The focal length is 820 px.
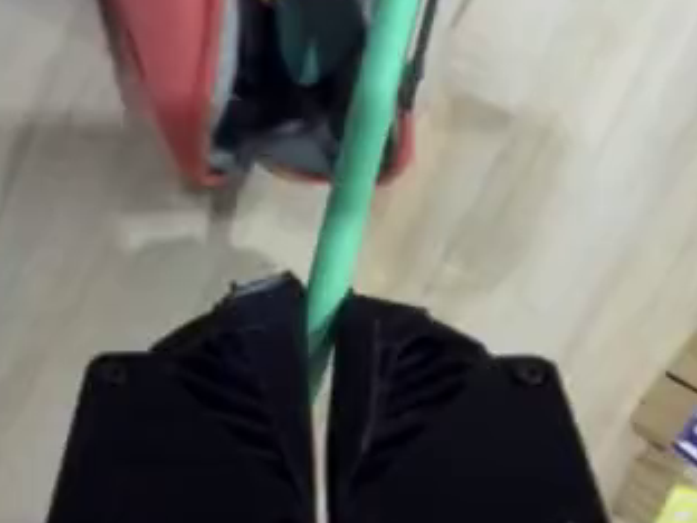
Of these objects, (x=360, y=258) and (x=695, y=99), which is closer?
(x=360, y=258)

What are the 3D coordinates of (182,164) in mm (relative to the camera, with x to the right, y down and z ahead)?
(-50, -29, 243)

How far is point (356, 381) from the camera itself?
0.164 m

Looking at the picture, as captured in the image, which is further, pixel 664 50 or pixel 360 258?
pixel 664 50

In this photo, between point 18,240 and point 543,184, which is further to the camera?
point 543,184

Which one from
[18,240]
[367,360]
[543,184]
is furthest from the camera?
[543,184]

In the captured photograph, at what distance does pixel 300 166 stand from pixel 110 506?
176mm

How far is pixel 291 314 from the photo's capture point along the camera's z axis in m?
0.175

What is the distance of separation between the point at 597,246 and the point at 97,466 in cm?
31.1

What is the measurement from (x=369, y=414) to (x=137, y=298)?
192 millimetres

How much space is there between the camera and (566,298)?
399mm

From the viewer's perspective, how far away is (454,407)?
153 mm

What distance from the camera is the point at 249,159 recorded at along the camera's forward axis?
0.915 ft

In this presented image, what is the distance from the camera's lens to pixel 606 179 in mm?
389

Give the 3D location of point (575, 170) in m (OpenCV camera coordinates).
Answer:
(0.104, -0.042, 0.381)

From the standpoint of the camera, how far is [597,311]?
408 mm

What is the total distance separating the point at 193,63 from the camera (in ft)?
0.741

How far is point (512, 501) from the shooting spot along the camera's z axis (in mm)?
133

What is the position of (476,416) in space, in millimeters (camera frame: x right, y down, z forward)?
(23, 28, 150)

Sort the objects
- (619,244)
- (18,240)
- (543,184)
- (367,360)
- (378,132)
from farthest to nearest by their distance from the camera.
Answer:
(619,244)
(543,184)
(18,240)
(378,132)
(367,360)

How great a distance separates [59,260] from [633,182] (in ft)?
0.864

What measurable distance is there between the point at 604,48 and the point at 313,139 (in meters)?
0.169

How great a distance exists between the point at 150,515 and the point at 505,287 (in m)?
0.280
